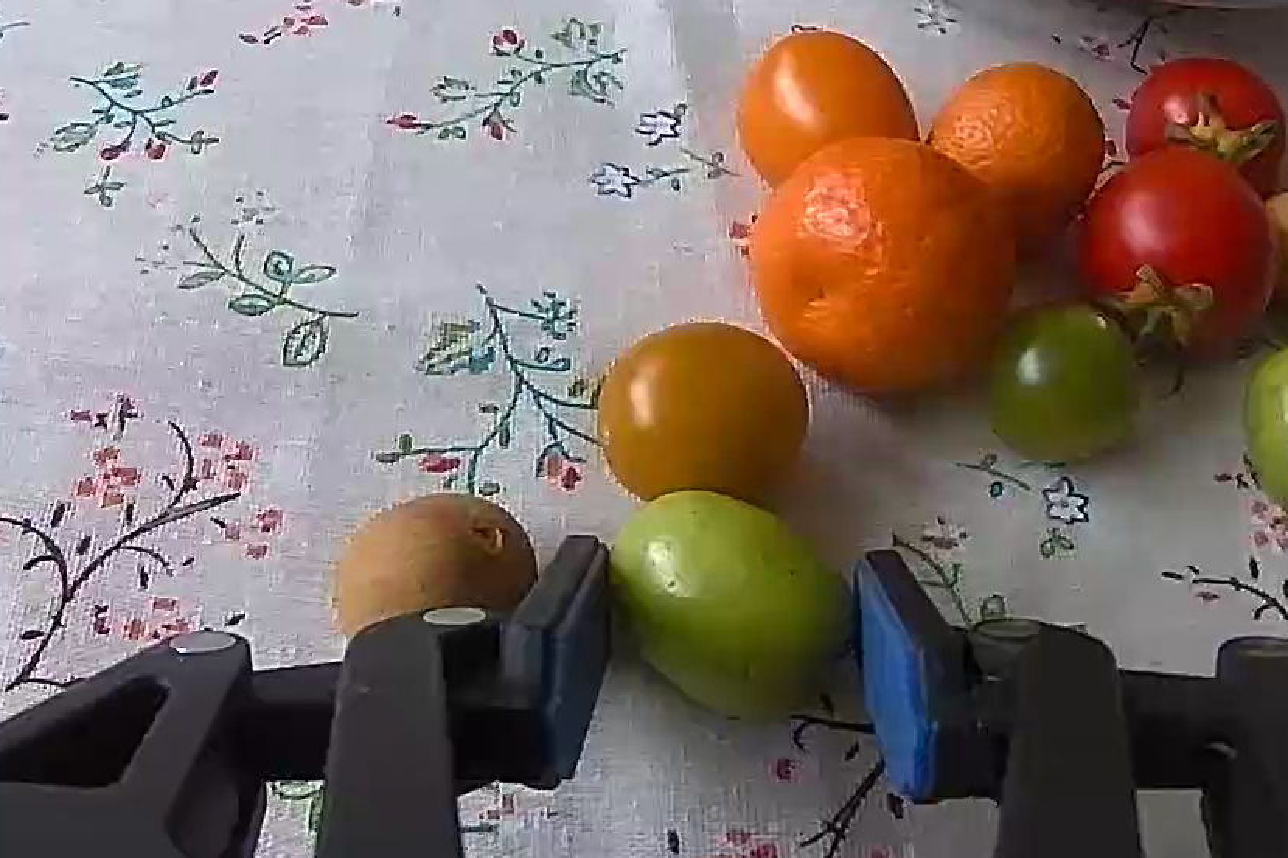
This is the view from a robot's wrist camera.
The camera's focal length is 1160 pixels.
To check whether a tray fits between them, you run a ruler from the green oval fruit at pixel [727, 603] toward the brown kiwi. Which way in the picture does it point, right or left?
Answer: left
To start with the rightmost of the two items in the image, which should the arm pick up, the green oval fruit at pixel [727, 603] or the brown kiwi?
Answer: the green oval fruit
